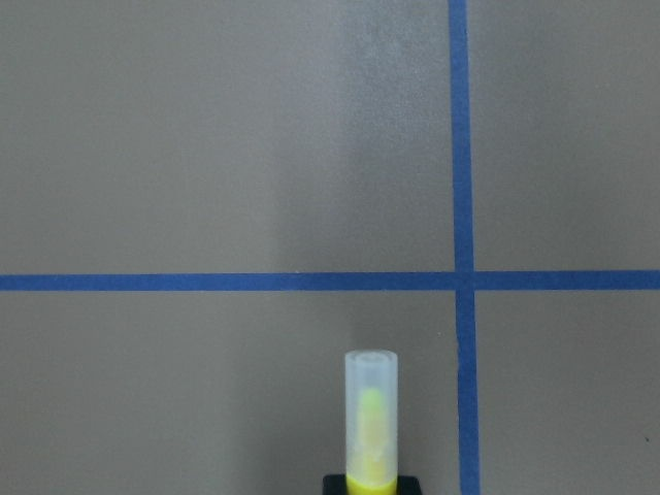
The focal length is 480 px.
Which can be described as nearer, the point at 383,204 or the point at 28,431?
the point at 383,204

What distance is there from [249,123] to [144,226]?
8.9 centimetres

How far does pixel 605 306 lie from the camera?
247 mm

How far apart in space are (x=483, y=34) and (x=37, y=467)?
1.203ft

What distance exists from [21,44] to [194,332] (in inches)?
8.92

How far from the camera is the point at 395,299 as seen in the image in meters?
0.264

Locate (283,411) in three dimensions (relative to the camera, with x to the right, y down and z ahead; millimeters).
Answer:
(-26, 93, 267)

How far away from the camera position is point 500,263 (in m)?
0.257

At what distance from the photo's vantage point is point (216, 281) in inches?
11.03

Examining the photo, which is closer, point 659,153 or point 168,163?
point 659,153

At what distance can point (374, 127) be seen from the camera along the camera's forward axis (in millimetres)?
274

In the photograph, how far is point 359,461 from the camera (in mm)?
203

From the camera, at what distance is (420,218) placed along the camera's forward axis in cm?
26.6

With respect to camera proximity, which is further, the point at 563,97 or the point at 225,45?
the point at 225,45

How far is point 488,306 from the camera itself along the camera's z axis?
0.840 ft

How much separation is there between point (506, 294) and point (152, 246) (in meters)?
0.207

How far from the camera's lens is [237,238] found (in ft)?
0.920

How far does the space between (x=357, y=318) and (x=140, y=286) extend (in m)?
0.132

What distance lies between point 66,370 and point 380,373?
0.659ft

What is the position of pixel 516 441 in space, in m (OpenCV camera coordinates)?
(0.097, 0.102, 0.248)

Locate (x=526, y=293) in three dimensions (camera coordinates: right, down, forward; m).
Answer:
(0.105, 0.025, 0.254)
